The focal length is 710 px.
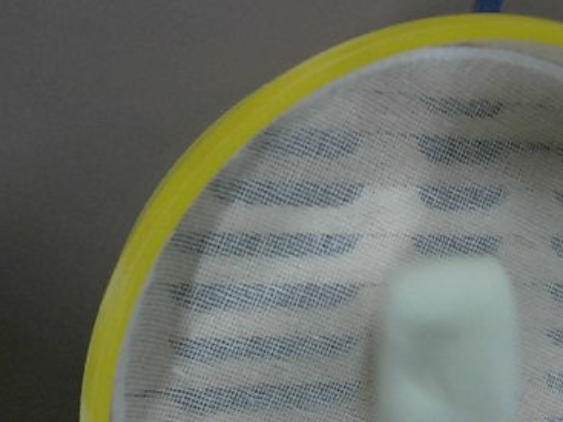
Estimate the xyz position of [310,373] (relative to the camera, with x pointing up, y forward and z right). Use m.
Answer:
(-0.051, 0.223, 0.009)

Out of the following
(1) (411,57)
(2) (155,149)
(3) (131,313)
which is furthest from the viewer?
(2) (155,149)

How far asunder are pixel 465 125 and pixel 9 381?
164mm

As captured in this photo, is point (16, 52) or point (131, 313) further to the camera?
point (16, 52)

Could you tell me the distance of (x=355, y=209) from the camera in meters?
0.22

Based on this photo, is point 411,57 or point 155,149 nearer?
point 411,57

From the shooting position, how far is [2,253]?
0.740ft

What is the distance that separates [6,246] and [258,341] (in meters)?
0.08

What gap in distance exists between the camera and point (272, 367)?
221mm

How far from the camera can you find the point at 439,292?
22.5cm

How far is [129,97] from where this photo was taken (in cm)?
22.8

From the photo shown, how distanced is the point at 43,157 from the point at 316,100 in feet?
0.28

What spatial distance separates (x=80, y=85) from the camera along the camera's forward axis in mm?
226

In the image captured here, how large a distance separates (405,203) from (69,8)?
11.7cm

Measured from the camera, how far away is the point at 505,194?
231 millimetres

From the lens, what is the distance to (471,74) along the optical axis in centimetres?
21.6

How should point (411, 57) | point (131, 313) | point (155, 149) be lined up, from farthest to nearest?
point (155, 149)
point (411, 57)
point (131, 313)

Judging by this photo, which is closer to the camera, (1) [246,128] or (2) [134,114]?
(1) [246,128]

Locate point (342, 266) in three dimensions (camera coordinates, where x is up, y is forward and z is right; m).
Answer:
(-0.017, 0.223, 0.019)

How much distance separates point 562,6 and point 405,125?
0.270 feet

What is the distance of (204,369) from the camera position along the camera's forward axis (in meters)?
0.22

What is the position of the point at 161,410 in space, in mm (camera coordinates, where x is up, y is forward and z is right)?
(-59, 213, -35)

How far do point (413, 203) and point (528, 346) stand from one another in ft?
0.21
